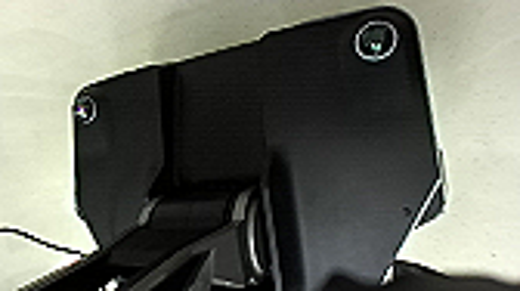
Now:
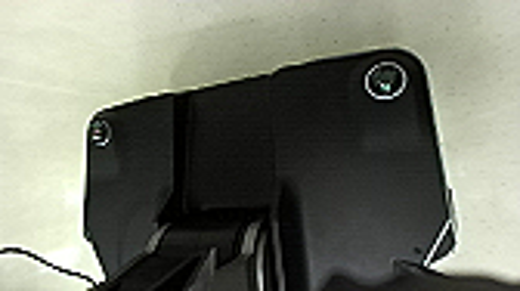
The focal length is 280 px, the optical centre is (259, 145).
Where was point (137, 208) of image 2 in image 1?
[129, 186]
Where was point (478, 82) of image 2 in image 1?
[459, 25]
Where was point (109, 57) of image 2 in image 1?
[86, 46]
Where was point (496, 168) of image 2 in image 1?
[484, 110]
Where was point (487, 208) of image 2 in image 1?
[478, 151]
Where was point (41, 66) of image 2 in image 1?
[17, 64]
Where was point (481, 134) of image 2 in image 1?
[466, 78]
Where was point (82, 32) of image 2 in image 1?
[53, 24]
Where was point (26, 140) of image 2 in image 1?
[12, 143]
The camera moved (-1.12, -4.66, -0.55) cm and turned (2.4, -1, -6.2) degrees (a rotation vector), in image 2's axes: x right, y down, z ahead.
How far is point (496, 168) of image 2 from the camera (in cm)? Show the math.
In image 1: (484, 110)
Lens distortion: small
Without the rotation = (484, 110) rotated by (-2.4, 1, 6.2) degrees = (493, 146)
Parallax in y = 146 - 168 = -22 px
Pixels from centre = 146 - 145 = 1 px
Depth = (focal length * move down - pixels from centre * move ahead) / parallax = (280 * (-4.66) - 1 * (-0.55)) / (-22) = (-1304.8 - (-0.55)) / (-22) = -1304.25 / (-22) = 59.3 cm
